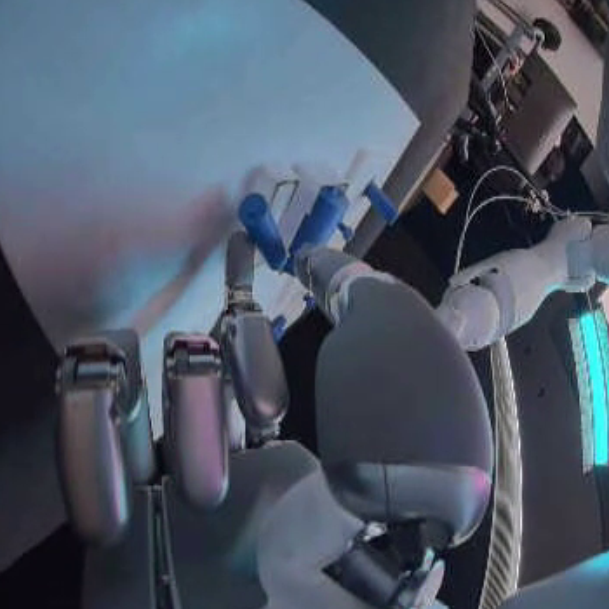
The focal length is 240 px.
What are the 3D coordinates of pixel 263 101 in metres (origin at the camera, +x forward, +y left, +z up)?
(0.085, 0.016, 0.069)

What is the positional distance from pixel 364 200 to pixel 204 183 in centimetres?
25.0

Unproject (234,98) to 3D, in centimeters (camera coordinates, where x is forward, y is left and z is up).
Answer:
(7.3, 2.5, 6.3)

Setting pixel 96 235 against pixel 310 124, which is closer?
pixel 96 235

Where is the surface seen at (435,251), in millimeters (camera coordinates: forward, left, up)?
(2538, -1563, 502)

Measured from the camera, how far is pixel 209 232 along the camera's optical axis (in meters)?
0.114

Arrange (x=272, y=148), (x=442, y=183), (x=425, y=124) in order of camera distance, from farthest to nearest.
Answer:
(x=442, y=183) > (x=425, y=124) > (x=272, y=148)

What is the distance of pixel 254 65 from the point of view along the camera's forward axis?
0.070 meters

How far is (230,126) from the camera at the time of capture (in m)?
0.081

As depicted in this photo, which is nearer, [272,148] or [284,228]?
[272,148]

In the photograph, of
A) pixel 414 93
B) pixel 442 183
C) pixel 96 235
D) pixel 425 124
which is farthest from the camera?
pixel 442 183

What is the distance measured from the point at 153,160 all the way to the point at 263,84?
0.163ft

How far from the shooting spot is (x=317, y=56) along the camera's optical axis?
87mm

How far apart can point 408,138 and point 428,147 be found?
0.220m

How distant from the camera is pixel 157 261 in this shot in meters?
0.096

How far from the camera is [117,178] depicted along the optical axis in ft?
0.187

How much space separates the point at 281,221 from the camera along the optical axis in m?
0.140

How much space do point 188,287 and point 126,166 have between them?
79 mm

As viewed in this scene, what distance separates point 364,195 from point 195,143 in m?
0.215

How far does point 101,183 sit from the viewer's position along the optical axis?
0.174 feet

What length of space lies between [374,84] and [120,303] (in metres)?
0.191

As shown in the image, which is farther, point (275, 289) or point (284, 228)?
point (275, 289)

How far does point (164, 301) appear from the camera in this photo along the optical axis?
0.118m
